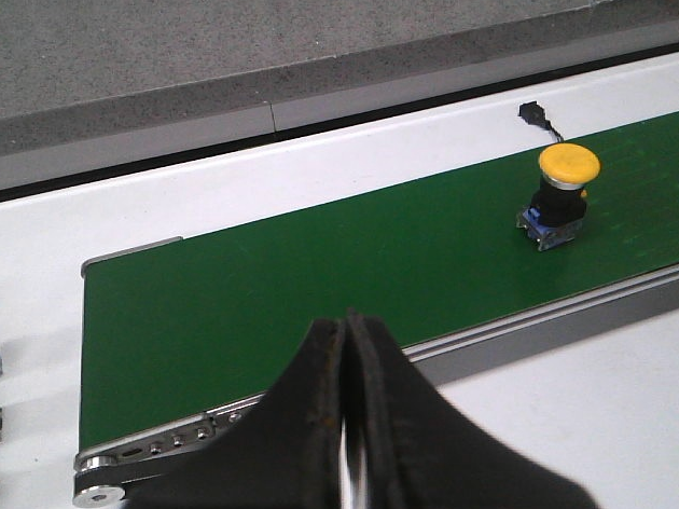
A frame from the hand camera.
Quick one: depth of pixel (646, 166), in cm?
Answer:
44.2
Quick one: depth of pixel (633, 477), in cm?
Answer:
35.8
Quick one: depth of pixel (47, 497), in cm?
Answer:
37.2
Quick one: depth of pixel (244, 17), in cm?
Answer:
59.9
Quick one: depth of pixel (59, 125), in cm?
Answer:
52.1
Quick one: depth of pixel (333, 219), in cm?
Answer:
42.8
